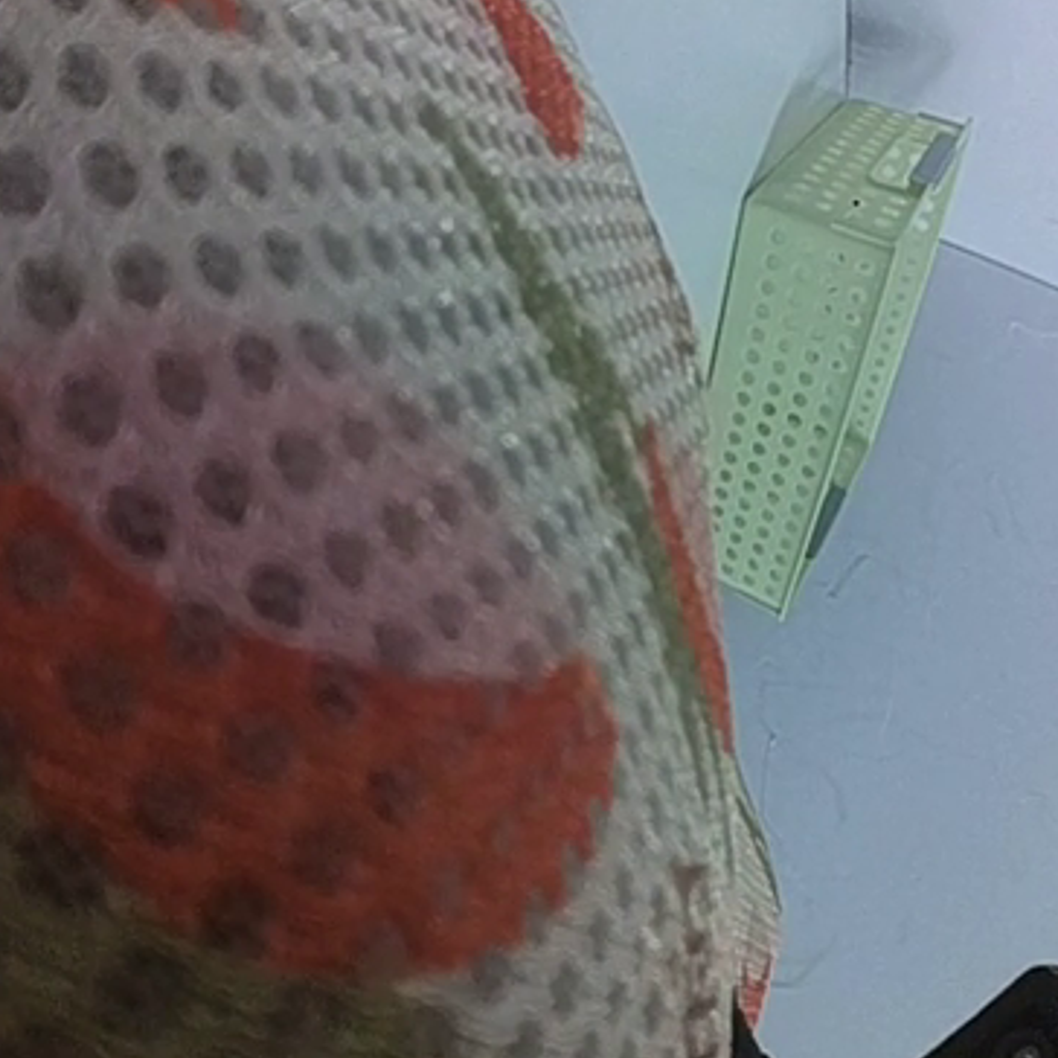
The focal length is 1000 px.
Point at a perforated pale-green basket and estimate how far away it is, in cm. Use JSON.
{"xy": [838, 231], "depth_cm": 46.0}
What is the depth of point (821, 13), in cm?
47.4
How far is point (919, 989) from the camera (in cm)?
67.2
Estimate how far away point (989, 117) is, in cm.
63.2
